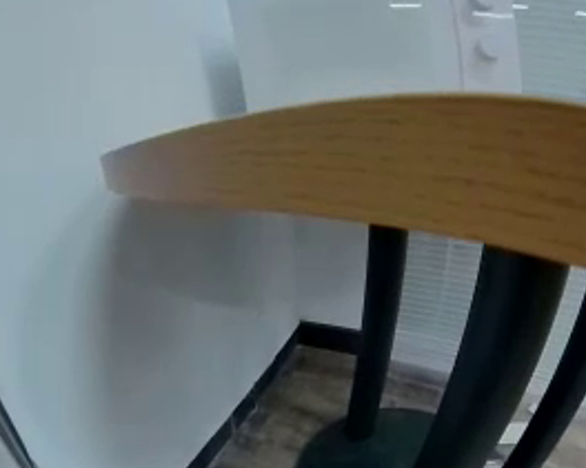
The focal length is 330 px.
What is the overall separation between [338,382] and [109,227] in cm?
82.2

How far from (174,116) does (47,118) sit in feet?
0.81

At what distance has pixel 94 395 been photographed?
379 mm

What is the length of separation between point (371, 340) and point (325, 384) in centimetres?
32.8

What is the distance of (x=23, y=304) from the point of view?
29.4cm

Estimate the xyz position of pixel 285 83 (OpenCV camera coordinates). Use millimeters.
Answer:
(-2, -259, 611)

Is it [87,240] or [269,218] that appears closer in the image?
[87,240]

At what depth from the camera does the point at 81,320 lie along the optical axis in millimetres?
371

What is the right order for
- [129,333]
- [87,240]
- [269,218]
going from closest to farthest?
[87,240]
[129,333]
[269,218]

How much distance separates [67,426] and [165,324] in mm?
244

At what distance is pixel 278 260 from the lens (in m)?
0.98

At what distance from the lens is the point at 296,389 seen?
951 mm

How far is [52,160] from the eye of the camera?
1.140ft

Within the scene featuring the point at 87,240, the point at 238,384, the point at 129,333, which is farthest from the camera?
the point at 238,384

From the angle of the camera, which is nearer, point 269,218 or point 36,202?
point 36,202

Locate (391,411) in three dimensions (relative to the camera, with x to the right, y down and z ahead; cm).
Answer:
(29.7, 45.3, 87.3)

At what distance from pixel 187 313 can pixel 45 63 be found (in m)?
0.46

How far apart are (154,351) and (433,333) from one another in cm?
87.2

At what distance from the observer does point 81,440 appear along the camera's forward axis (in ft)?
1.13

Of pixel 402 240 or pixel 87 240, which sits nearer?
pixel 87 240

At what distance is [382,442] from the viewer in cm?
76.7

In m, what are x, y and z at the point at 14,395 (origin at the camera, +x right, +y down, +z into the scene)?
(-0.314, 0.175, 0.262)

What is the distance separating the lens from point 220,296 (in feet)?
2.30
